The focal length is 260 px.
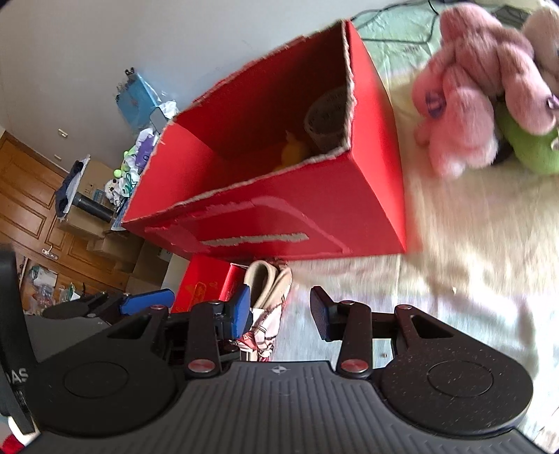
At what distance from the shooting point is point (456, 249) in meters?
0.154

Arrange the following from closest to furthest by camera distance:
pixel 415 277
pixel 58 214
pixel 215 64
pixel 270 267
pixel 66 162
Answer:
1. pixel 415 277
2. pixel 270 267
3. pixel 215 64
4. pixel 58 214
5. pixel 66 162

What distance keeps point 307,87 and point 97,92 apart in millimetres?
968

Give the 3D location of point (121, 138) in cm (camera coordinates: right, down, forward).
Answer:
(-72.8, -40.0, 98.7)

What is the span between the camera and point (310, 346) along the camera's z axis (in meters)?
0.189

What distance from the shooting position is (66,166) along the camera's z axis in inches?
53.86

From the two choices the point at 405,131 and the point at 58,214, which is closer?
the point at 405,131

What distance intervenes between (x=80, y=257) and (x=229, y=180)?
2045mm

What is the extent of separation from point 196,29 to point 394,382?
748 millimetres

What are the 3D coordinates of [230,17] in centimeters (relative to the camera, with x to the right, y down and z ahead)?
(-11.9, -49.8, 46.6)

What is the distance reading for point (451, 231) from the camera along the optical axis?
16.1cm

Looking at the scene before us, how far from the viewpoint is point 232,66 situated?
0.604 m

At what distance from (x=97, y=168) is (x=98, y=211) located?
0.249 meters

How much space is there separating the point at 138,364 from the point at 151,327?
18 millimetres

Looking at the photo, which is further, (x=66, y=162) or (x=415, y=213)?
(x=66, y=162)

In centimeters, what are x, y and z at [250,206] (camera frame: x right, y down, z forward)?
(-1.7, -1.1, 15.1)

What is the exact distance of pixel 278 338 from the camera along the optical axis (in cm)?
20.8

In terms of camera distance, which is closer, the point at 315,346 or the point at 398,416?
the point at 398,416

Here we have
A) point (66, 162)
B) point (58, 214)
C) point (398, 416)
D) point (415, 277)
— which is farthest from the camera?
point (66, 162)

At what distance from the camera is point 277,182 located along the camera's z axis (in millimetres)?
125

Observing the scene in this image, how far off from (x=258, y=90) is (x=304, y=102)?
5.3 cm

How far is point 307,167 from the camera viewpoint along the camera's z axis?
0.111 meters

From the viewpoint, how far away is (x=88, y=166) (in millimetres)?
872
